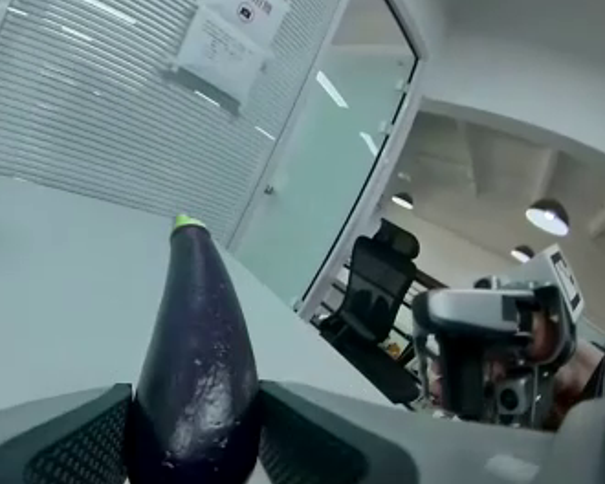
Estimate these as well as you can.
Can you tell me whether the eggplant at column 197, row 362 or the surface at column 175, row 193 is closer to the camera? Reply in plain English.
Looks like the eggplant at column 197, row 362.
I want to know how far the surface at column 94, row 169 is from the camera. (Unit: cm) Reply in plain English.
The surface at column 94, row 169 sits about 70.1 cm away.
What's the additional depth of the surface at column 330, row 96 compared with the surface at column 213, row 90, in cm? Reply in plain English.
103.0 cm more distance.
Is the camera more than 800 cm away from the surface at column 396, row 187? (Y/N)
N.
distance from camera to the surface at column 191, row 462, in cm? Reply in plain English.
It's about 7.5 cm away.
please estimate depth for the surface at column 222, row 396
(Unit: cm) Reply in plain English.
9.3 cm, roughly.
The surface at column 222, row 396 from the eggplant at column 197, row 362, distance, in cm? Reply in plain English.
Straight line: 1.7 cm.
